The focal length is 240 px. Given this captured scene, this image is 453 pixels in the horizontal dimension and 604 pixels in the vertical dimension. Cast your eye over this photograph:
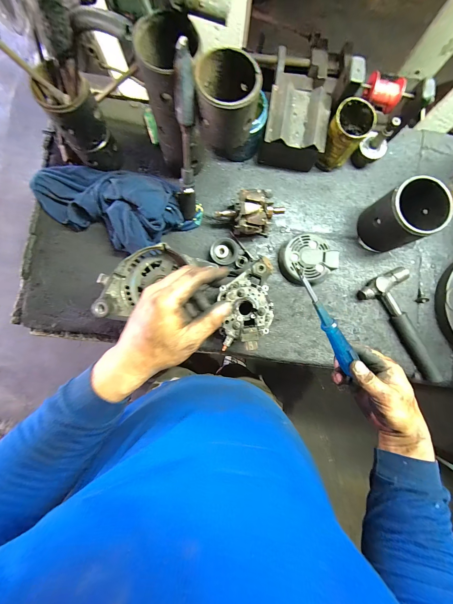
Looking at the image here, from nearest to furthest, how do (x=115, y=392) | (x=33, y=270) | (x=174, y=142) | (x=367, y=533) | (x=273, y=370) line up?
(x=115, y=392) < (x=367, y=533) < (x=174, y=142) < (x=33, y=270) < (x=273, y=370)

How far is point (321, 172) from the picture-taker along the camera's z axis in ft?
1.841

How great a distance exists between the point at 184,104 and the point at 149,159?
238 millimetres

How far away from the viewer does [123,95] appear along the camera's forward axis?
21.04 inches

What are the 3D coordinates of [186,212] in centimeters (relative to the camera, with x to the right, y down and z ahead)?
(-8.2, -18.4, 50.1)

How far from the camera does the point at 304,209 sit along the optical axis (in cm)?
55.3

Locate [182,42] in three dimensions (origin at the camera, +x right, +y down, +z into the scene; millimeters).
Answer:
(-52, -304, 286)

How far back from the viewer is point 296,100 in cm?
48.2

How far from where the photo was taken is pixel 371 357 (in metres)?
0.350

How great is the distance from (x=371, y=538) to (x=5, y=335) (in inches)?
68.14

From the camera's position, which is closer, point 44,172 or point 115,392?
point 115,392

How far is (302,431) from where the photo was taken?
1.300 m

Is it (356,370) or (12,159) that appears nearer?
(356,370)

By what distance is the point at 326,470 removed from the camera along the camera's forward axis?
127.1cm

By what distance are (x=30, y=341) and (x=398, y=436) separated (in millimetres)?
1680

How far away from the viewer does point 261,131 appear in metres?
0.498

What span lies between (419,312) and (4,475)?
2.389ft

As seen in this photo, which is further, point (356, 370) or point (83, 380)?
point (356, 370)

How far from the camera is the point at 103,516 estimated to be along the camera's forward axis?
16.8 centimetres

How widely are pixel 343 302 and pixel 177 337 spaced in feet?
1.396

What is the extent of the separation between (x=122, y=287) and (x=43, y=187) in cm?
31.4

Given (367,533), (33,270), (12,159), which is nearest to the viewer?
(367,533)

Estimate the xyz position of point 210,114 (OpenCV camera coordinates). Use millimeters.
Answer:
(-22, -261, 340)
